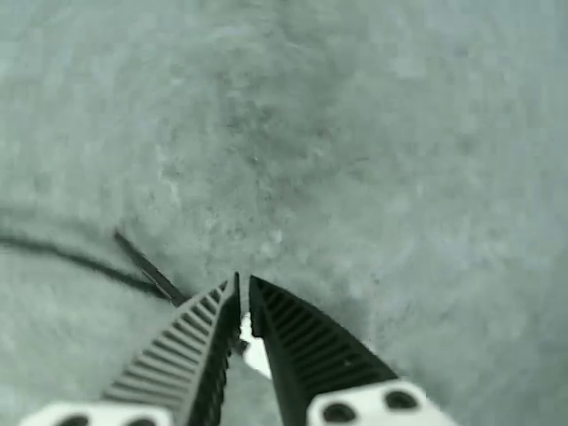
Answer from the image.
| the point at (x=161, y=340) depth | 9.1 cm. |
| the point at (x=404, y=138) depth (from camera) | 14.9 cm. |
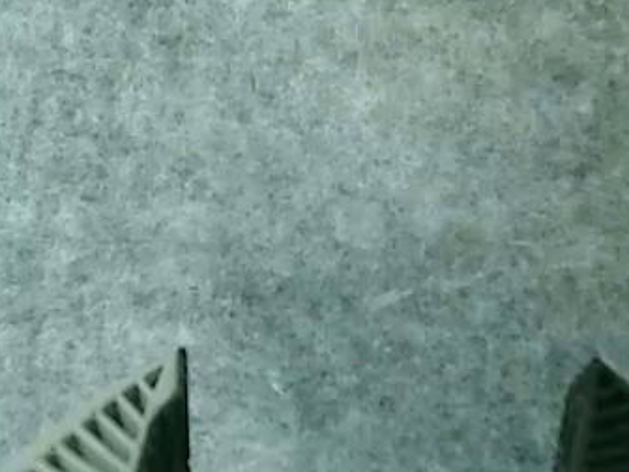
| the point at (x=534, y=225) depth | 13.2 cm. |
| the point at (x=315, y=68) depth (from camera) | 13.5 cm. |
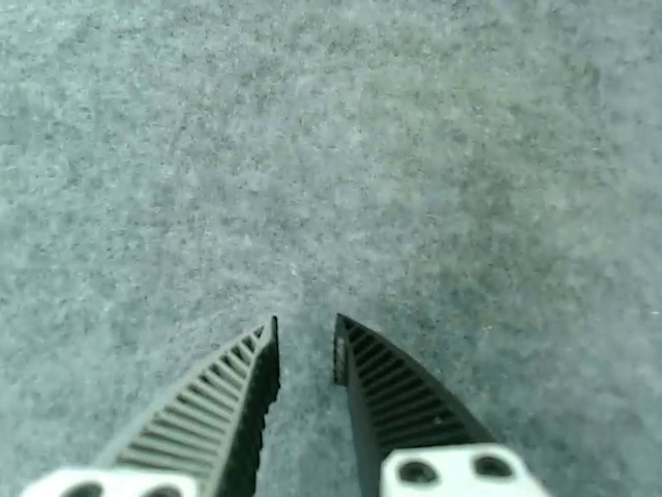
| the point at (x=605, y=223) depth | 14.0 cm. |
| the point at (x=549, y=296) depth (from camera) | 13.3 cm. |
